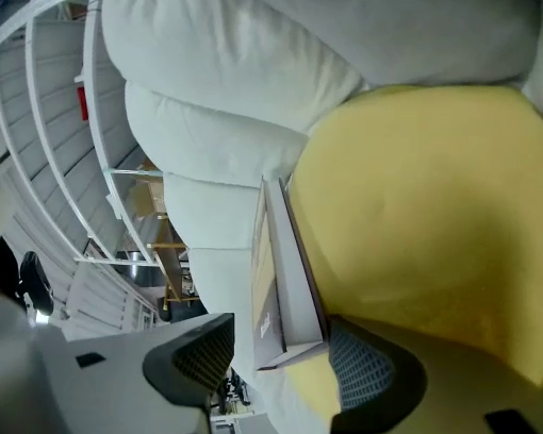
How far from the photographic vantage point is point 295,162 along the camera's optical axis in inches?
8.65

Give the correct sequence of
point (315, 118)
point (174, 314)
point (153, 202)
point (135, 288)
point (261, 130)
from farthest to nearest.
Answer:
point (135, 288)
point (174, 314)
point (153, 202)
point (261, 130)
point (315, 118)

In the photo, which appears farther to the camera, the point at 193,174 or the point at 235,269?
the point at 235,269

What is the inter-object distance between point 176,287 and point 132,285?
10.751 ft

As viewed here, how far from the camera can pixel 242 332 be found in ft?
0.904

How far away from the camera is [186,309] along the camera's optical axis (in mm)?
1578

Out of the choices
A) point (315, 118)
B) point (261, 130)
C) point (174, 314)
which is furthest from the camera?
point (174, 314)

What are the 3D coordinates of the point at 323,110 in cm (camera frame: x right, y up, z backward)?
(5.0, 10.7, -14.2)

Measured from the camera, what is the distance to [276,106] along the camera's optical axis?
0.149 m

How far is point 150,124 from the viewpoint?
22.1 centimetres

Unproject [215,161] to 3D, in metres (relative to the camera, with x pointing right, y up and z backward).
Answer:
(-0.087, 0.088, -0.243)

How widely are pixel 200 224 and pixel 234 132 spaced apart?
0.234 metres

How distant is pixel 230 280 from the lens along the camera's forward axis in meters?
0.341

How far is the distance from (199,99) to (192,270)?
41.8 cm

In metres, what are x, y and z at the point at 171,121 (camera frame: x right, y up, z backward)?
(-0.146, 0.144, -0.203)

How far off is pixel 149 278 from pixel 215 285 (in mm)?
2248

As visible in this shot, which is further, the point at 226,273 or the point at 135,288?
the point at 135,288

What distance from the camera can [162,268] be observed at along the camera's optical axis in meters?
0.768

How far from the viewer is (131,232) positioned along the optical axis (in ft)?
3.119

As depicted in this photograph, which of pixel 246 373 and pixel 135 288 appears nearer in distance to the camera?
pixel 246 373

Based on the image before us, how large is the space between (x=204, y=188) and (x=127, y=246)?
1825 millimetres

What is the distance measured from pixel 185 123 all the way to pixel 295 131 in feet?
0.503

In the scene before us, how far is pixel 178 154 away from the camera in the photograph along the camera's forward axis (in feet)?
0.836
